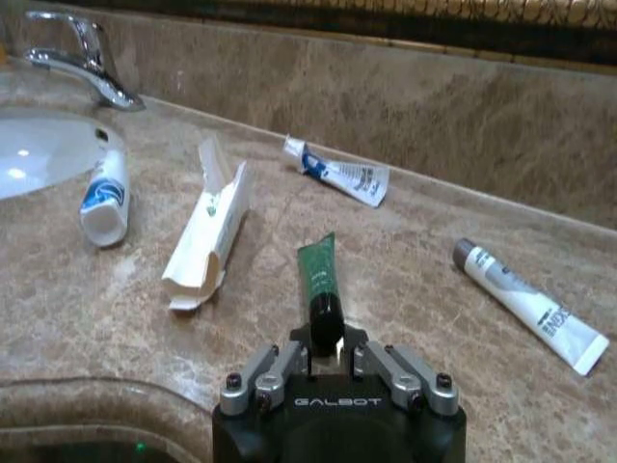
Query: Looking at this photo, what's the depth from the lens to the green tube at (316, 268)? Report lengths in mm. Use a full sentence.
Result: The camera sees the green tube at (316, 268) at a depth of 248 mm.
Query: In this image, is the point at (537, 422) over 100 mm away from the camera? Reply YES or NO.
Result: YES
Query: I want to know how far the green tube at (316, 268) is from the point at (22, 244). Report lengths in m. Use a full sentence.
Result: The distance of the green tube at (316, 268) from the point at (22, 244) is about 0.282 m.
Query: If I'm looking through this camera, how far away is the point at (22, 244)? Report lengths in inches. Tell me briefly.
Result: The point at (22, 244) is at a depth of 11.7 in.
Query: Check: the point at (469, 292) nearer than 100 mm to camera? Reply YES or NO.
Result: NO
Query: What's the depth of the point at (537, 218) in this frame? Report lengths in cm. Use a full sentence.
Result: The camera is separated from the point at (537, 218) by 36.5 cm.
